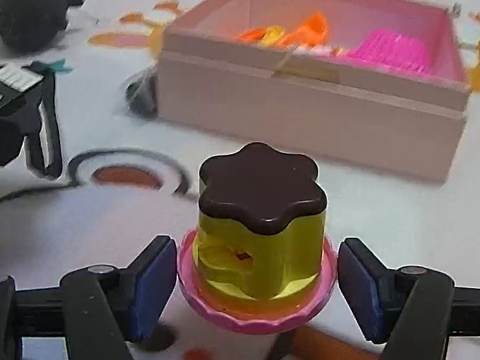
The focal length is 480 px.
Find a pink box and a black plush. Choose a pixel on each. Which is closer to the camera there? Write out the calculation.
Pink box: at (307, 103), depth: about 29.1 cm
Black plush: at (27, 10), depth: about 38.5 cm
Compare the depths: 29.1 < 38.5
Answer: pink box
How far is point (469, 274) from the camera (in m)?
0.220
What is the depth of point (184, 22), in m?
0.331
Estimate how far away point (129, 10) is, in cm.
52.1
